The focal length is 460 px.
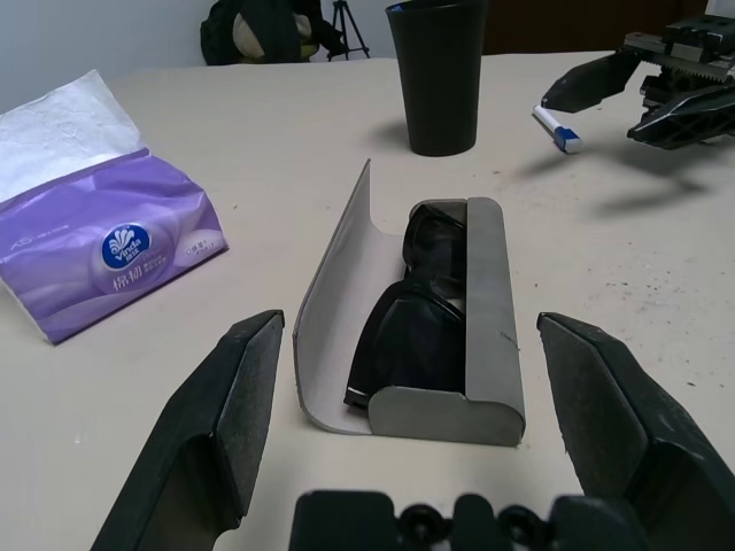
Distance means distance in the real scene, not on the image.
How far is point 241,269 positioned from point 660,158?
12.99 inches

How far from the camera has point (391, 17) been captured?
0.355 m

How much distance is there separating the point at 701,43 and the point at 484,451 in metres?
0.287

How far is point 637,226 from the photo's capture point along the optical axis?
0.278 m

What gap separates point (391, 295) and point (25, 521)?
172mm

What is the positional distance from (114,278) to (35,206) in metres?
0.059

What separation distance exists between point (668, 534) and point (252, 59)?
5.942 feet

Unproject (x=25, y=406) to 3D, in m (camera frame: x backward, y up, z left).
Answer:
(-0.222, -0.065, 0.171)

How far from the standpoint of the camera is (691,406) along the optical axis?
17.4 centimetres

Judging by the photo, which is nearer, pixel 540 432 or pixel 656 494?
pixel 656 494

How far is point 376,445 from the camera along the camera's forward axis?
0.589ft

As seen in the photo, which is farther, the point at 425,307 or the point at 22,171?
the point at 22,171

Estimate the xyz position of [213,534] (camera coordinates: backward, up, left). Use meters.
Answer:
(-0.081, -0.047, 0.028)

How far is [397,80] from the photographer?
656 mm

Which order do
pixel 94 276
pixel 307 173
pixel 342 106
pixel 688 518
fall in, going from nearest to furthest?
pixel 688 518
pixel 94 276
pixel 307 173
pixel 342 106

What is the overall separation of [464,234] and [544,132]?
227mm

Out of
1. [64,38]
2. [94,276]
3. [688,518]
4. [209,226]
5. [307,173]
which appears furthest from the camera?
[64,38]

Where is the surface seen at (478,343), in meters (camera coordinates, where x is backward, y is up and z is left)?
(-0.179, -0.026, -0.044)

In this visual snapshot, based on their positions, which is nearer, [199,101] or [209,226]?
[209,226]

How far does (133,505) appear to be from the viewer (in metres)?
0.064

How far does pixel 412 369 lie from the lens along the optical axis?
180mm

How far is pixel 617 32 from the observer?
5.754 ft

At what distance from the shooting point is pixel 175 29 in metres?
1.639
